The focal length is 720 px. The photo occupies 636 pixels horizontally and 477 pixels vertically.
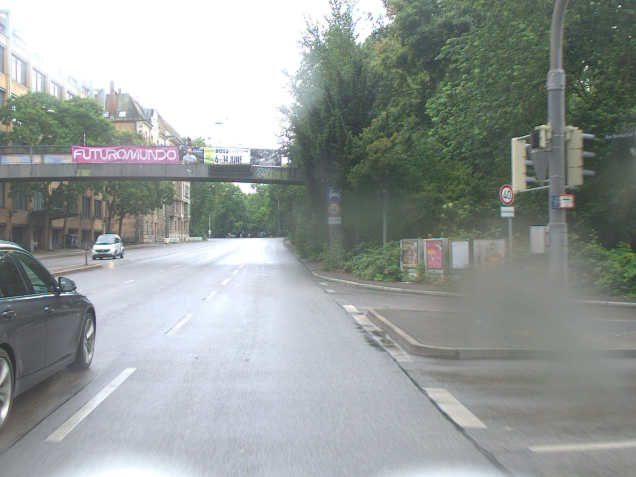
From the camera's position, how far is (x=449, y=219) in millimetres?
28038

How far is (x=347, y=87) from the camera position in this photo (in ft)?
108

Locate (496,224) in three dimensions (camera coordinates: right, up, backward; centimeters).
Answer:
(645, 49, -2648)

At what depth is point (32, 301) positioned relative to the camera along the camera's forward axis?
6.53 m

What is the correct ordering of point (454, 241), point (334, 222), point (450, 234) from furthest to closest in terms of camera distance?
point (334, 222), point (450, 234), point (454, 241)

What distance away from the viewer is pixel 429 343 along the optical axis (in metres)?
10.0

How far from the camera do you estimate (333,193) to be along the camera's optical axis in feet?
104

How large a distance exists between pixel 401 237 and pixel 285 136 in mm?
13819

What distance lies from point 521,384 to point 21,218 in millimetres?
71642

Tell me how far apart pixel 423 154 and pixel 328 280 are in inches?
359

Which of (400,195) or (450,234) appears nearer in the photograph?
(450,234)

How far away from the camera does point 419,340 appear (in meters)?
10.2

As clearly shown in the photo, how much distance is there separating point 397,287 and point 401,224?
22.2 feet

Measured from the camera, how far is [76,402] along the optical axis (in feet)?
21.6

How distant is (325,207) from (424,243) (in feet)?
29.5

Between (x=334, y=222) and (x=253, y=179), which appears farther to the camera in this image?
(x=253, y=179)

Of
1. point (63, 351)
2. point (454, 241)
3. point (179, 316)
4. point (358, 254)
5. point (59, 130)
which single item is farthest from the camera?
point (59, 130)

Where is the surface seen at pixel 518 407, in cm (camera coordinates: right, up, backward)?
(191, -154, -698)

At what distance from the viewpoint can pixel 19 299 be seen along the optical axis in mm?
6596

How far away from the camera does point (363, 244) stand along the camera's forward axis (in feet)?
95.4

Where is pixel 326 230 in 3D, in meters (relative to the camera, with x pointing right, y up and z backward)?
(0.45, 0.39, -38.66)

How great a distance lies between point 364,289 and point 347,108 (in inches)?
492

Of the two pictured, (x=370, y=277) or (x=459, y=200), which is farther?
(x=459, y=200)
